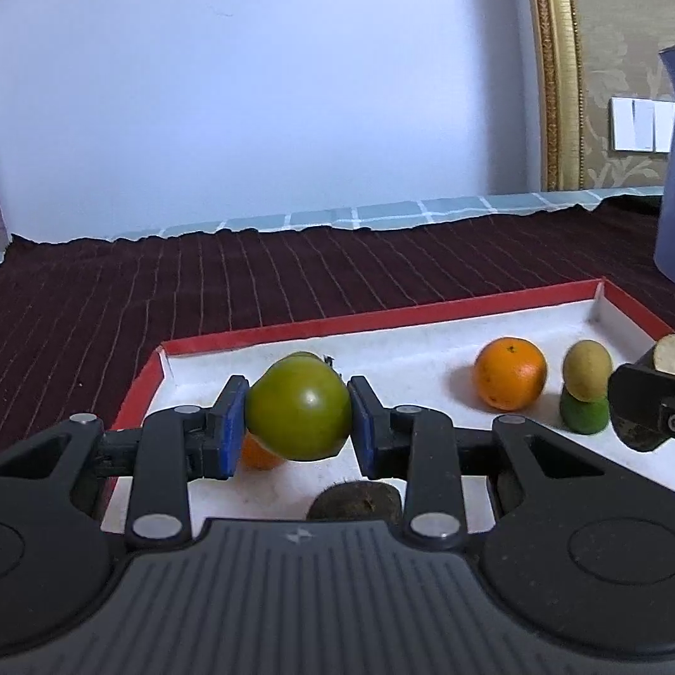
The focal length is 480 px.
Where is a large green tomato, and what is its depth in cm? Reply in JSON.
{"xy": [300, 404], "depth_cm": 13.0}
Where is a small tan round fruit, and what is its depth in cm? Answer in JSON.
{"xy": [588, 367], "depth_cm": 19.2}
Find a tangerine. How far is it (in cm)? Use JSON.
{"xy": [511, 367], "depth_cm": 22.9}
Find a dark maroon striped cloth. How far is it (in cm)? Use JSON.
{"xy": [54, 336], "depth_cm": 39.0}
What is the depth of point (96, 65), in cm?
85.6
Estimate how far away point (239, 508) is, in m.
0.207
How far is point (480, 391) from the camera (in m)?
0.240
